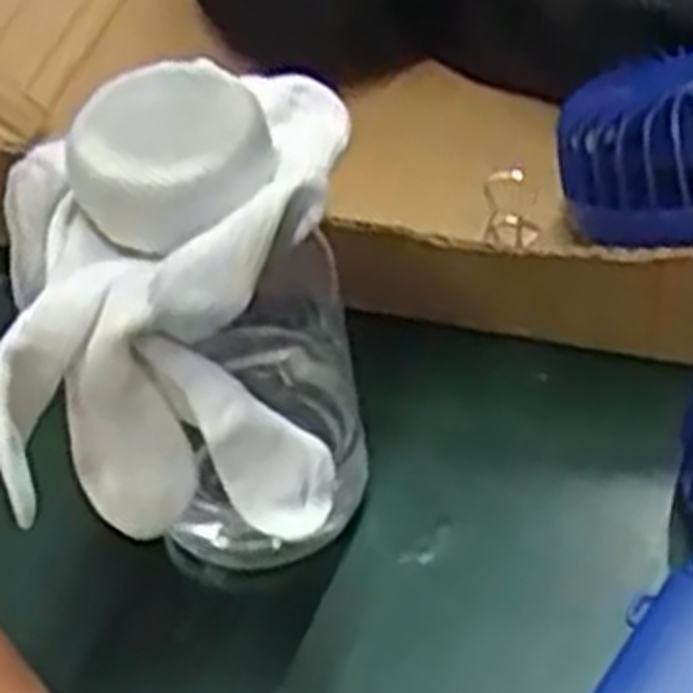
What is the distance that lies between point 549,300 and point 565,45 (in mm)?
102

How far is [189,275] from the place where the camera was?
0.301 m

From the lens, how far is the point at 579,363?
0.440 metres

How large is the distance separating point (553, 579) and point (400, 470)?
0.186 feet

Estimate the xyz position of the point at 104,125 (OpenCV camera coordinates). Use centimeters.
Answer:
(-5.2, -4.8, 30.8)

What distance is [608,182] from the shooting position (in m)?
0.421

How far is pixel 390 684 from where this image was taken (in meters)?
0.378

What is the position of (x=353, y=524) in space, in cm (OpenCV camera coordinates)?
(0.2, 5.2, 41.1)

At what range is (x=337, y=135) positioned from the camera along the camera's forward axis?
0.338 metres

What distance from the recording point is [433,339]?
449mm

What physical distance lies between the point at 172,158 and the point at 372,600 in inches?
6.09

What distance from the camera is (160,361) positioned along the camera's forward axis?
31.5cm

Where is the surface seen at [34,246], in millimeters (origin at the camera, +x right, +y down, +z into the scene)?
(-70, -22, 318)

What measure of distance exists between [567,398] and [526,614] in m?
0.076

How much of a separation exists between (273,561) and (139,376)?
10.8 centimetres

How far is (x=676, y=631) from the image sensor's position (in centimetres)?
34.9

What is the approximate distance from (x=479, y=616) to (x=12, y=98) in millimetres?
252

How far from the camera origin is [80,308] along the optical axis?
1.000ft
